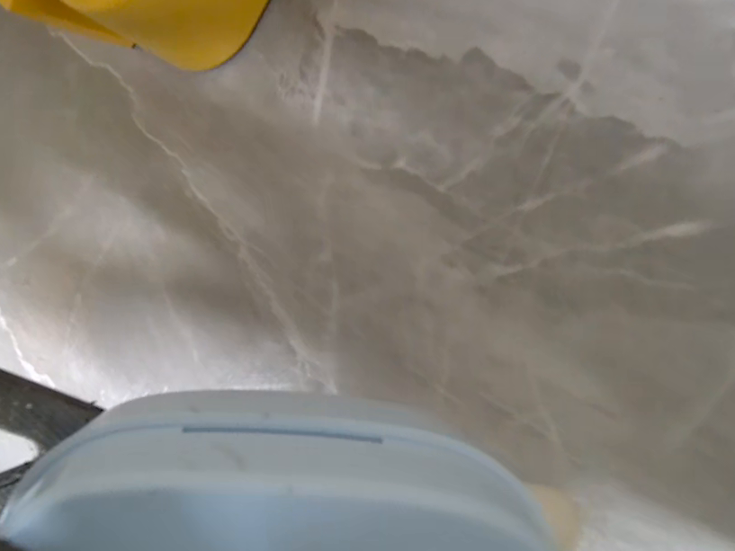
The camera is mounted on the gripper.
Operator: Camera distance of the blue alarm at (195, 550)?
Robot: 7.1 centimetres
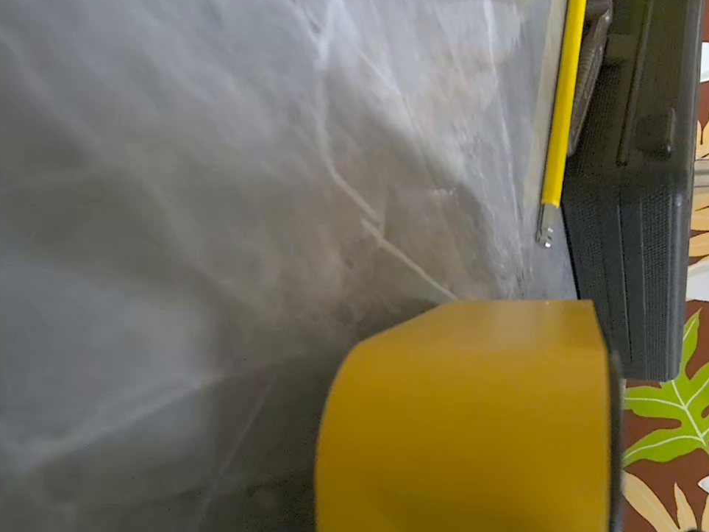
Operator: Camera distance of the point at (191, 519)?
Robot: 8.0 centimetres
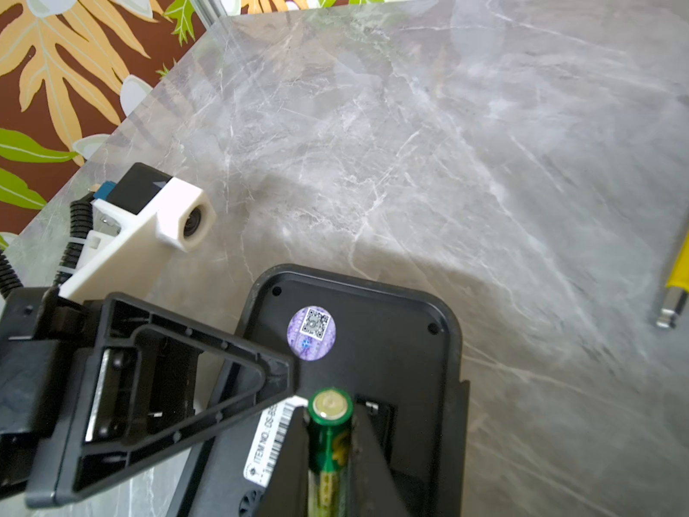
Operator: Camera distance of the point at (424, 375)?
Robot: 13.2 centimetres
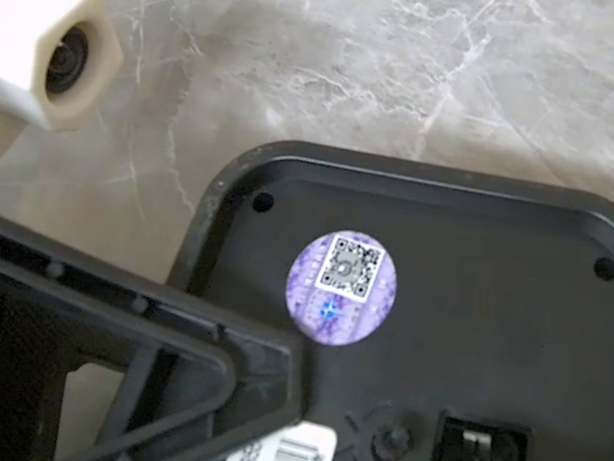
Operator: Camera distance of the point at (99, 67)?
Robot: 18.8 centimetres
